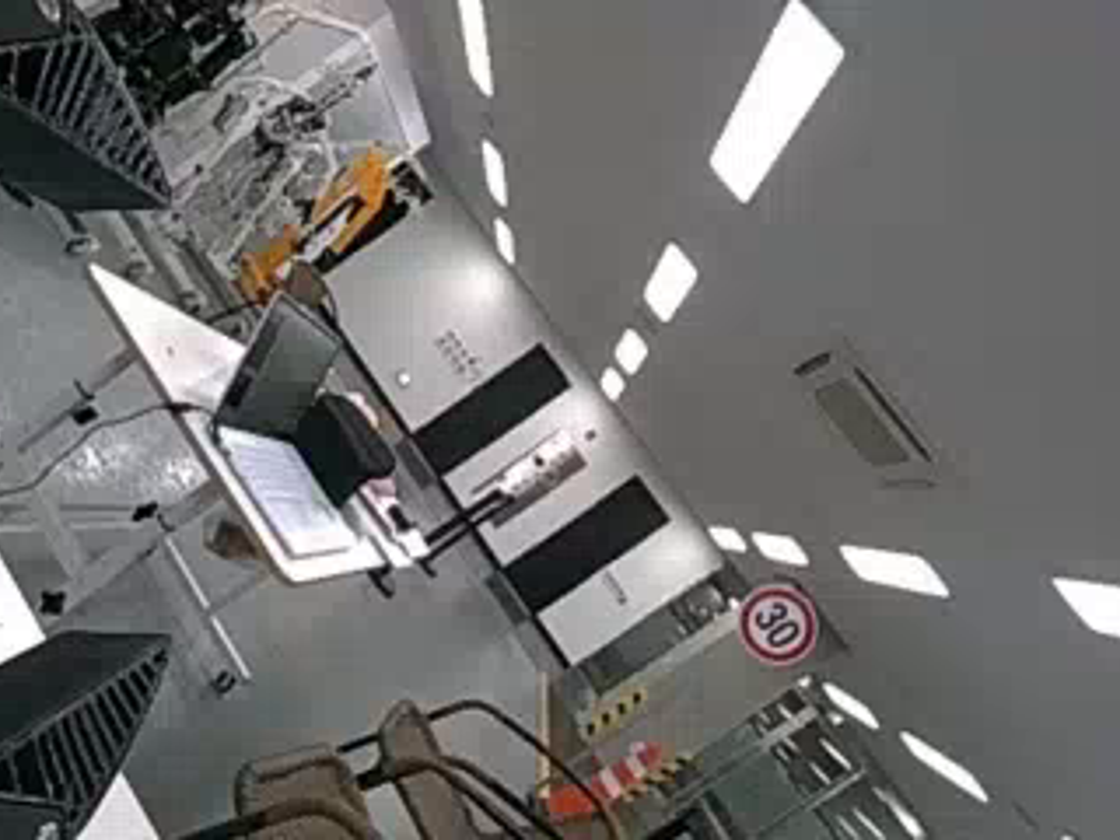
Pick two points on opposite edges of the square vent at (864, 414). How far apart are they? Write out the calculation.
Actual span: about 88.9 cm
Opposite edges: (812, 353), (928, 489)
Span in the image = sqrt((928 - 812)^2 + (489 - 353)^2) = 179 px
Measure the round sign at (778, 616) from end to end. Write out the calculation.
Actual span: about 47.2 cm
Opposite edges: (778, 586), (778, 666)
Span in the image = 666 - 586 = 80 px
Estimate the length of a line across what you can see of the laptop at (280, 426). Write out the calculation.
Actual span: about 38.8 cm
Opposite edges: (269, 310), (294, 557)
Span in the image = sqrt((294 - 269)^2 + (557 - 310)^2) = 248 px
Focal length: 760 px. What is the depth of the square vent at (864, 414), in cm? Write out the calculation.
Depth = focal length * actual span / span in the image = 760 * 88.9 / 179 = 377.5 cm
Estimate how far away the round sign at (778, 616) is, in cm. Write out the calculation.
Depth = focal length * actual span / span in the image = 760 * 47.2 / 80 = 448.4 cm
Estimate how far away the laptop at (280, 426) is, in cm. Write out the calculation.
Depth = focal length * actual span / span in the image = 760 * 38.8 / 248 = 118.9 cm
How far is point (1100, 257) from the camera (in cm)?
216.7
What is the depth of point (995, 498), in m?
3.405
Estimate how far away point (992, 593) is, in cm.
398.0
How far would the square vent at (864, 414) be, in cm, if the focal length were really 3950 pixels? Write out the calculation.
Depth = focal length * actual span / span in the image = 3950 * 88.9 / 179 = 1961.8 cm
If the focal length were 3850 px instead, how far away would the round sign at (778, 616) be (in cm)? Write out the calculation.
Depth = focal length * actual span / span in the image = 3850 * 47.2 / 80 = 2271.5 cm
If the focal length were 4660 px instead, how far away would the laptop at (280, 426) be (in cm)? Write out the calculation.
Depth = focal length * actual span / span in the image = 4660 * 38.8 / 248 = 729.1 cm
